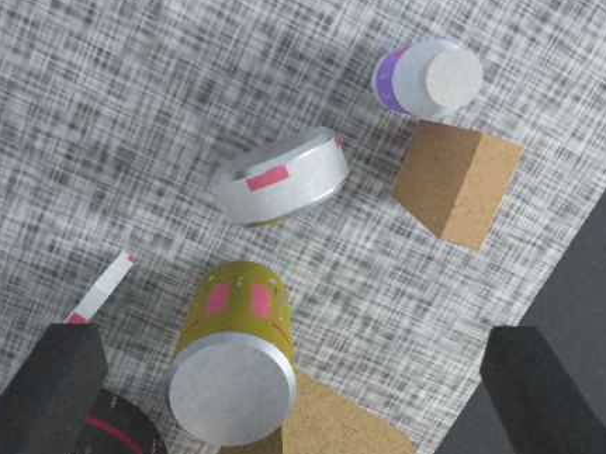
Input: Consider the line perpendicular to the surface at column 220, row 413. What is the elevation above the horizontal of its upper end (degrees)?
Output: 90°
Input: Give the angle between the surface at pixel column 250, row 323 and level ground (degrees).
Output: 90°
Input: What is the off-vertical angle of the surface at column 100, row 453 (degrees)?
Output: 7°
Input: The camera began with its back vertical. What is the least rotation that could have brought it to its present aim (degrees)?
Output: 71°
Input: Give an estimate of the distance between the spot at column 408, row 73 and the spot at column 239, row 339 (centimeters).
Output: 17.3 cm
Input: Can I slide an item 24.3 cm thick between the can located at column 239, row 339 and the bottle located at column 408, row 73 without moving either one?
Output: nope
